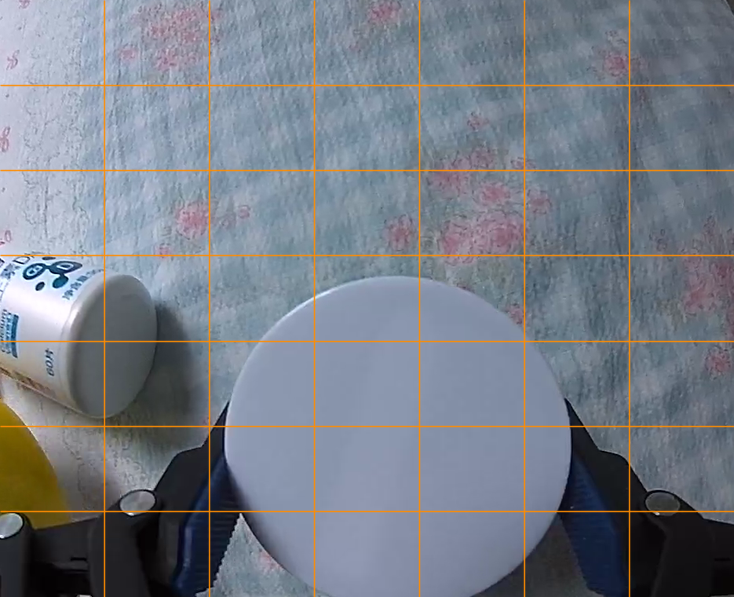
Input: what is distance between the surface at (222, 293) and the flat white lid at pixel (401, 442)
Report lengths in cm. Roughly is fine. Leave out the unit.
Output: 10
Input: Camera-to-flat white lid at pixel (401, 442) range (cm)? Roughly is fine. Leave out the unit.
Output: 9
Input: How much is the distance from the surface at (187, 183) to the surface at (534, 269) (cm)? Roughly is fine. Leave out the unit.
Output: 13
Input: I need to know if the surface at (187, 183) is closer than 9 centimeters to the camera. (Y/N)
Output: N.
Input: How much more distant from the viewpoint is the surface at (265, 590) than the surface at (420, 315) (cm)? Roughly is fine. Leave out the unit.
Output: 6
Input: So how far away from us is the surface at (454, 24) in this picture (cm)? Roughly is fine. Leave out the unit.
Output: 17
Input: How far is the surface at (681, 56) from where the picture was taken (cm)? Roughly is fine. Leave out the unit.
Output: 16
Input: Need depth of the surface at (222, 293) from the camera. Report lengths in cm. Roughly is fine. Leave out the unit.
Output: 16
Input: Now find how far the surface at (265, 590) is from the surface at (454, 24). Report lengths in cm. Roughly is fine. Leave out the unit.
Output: 23
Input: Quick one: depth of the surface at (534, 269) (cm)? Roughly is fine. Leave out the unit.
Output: 15
